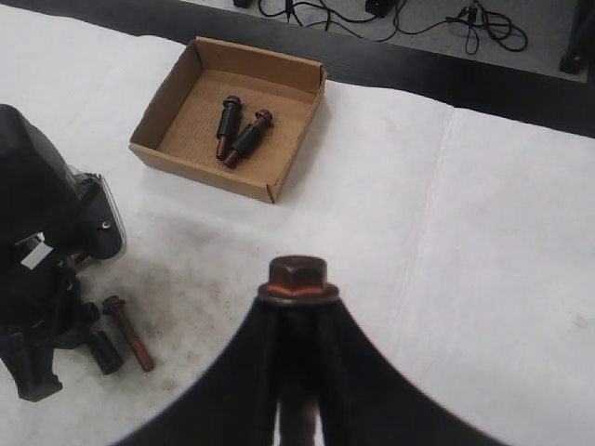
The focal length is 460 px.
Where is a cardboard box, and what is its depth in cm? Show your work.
Pixel: (174, 138)
Opposite edges: (206, 183), (247, 46)
Size in the image = √((247 − 206)² + (183 − 46)²) = 143 px
Actual size ≈ 15.8 cm
Depth = focal length × actual size / size in the image = 460 × 15.8 / 143 = 50.8 cm
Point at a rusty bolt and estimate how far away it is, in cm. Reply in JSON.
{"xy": [298, 282], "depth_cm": 11.2}
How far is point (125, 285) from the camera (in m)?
0.431
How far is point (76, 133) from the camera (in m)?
0.516
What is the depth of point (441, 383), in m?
0.370
